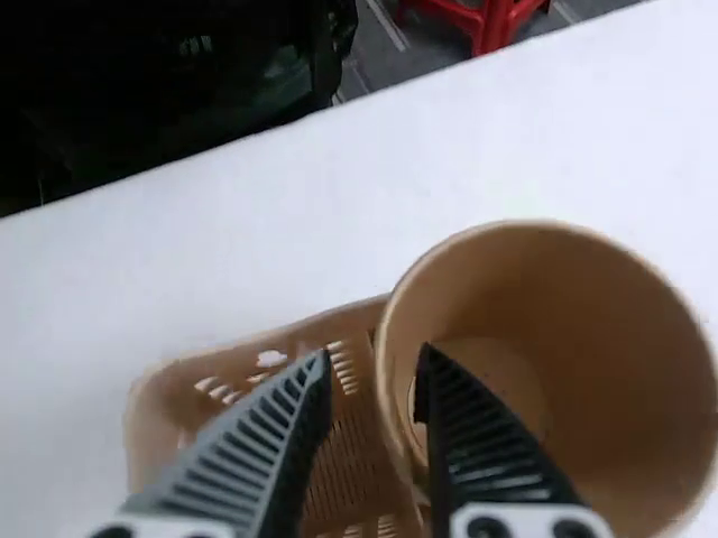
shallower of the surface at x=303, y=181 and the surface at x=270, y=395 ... the surface at x=270, y=395
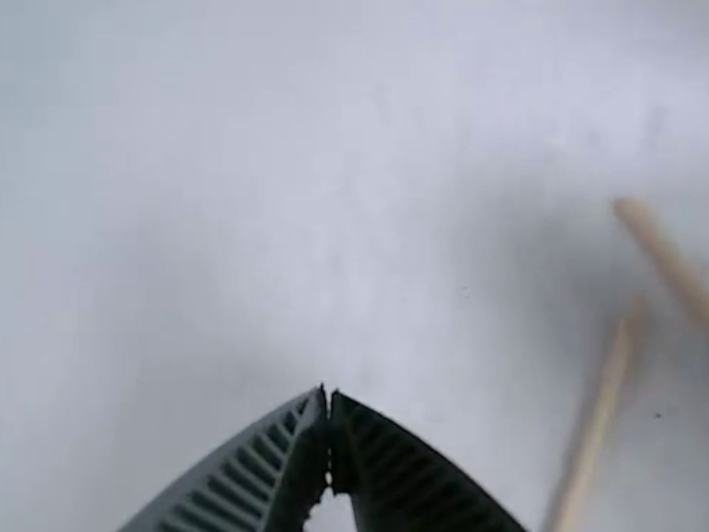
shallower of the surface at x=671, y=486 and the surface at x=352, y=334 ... the surface at x=671, y=486
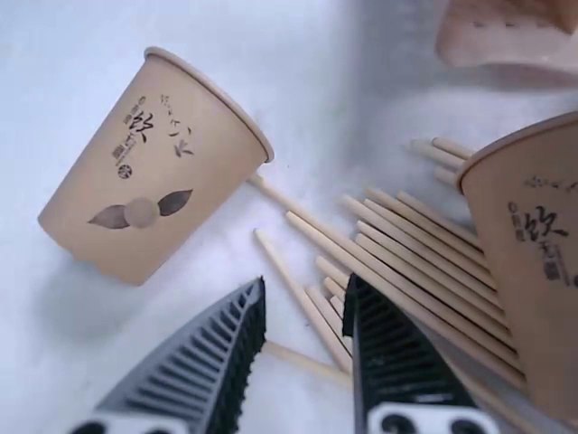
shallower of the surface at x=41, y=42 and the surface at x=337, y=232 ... the surface at x=337, y=232
